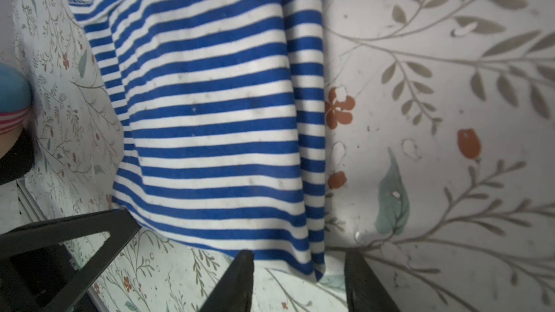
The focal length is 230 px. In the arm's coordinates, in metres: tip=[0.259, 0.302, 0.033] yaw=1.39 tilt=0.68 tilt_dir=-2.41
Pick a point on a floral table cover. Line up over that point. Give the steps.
Floral table cover: pixel (475, 33)
Spot straight below the gripper: (300, 260)
Gap right in the image ≈ 0.058 m
Gap up in the image ≈ 0.082 m
Image right, in the arm's axes = (cos(yaw), sin(yaw)) = (cos(1.39), sin(1.39)) = (0.180, 0.984)
Image up, in the arm's axes = (-sin(yaw), cos(yaw)) = (-0.984, 0.180)
Move = gap right × image right + gap up × image up = 0.058 × (0.180, 0.984) + 0.082 × (-0.984, 0.180) = (-0.070, 0.072) m
Goal = tip + move = (0.259, 0.302) + (-0.070, 0.072) = (0.189, 0.374) m
Distance to move = √((-0.070)² + 0.072²) = 0.100 m
Lined up before moving (within 0.02 m)? 0.100 ≥ 0.02, so no
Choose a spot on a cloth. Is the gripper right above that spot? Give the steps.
Cloth: pixel (199, 16)
Spot straight below the gripper: (300, 260)
Gap right in the image ≈ -0.044 m
Gap up in the image ≈ 0.100 m
Image right, in the arm's axes = (cos(yaw), sin(yaw)) = (cos(1.39), sin(1.39)) = (0.180, 0.984)
Image up, in the arm's axes = (-sin(yaw), cos(yaw)) = (-0.984, 0.180)
Move = gap right × image right + gap up × image up = -0.044 × (0.180, 0.984) + 0.100 × (-0.984, 0.180) = (-0.106, -0.025) m
Goal = tip + move = (0.259, 0.302) + (-0.106, -0.025) = (0.153, 0.277) m
Distance to move = √((-0.106)² + (-0.025)²) = 0.109 m
Lined up (within 0.02 m)? 0.109 ≥ 0.02, so no
